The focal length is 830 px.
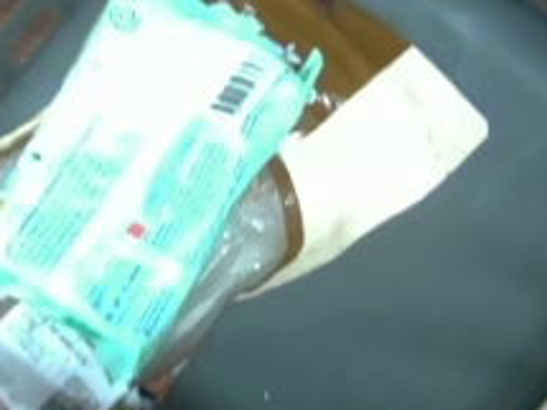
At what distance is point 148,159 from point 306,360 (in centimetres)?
9.8

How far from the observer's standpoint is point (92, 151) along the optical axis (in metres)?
0.28

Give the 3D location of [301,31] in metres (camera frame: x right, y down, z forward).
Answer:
(0.009, -0.064, 0.320)

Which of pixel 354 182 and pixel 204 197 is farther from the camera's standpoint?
pixel 354 182

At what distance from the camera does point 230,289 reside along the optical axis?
11.77 inches

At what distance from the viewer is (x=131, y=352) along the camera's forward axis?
264 mm

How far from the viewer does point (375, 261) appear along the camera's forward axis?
31.6 centimetres

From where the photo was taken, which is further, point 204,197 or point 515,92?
point 515,92

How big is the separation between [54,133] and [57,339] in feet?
0.23

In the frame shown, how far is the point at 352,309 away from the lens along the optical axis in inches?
12.30

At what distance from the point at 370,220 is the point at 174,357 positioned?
0.09 meters

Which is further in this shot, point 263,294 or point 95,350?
point 263,294

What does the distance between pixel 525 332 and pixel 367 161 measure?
0.09 m

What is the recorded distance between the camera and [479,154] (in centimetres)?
33.0

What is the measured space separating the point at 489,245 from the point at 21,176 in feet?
0.57

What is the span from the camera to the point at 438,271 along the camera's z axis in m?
0.32

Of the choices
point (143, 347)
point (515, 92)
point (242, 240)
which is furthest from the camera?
point (515, 92)

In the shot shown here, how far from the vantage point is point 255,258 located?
0.982 ft

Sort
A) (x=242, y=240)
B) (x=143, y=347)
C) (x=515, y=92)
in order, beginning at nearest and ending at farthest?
(x=143, y=347)
(x=242, y=240)
(x=515, y=92)

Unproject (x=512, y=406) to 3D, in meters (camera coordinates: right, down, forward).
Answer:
(0.086, 0.073, 0.304)

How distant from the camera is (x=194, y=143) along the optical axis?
10.77 inches

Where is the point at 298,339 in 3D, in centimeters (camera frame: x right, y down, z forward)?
(0.9, 5.1, 31.1)

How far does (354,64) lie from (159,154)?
3.45 inches
